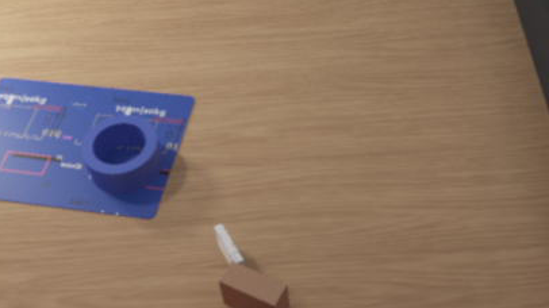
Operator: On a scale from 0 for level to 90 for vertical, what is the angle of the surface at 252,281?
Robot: Around 0 degrees
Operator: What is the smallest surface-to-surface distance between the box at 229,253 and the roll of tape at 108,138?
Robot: Around 14.7 cm
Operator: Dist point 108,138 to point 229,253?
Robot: Around 28.0 cm
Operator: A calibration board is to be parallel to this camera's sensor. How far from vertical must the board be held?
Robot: Around 51 degrees
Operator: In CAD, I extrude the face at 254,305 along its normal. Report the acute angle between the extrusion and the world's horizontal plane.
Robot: Around 0 degrees
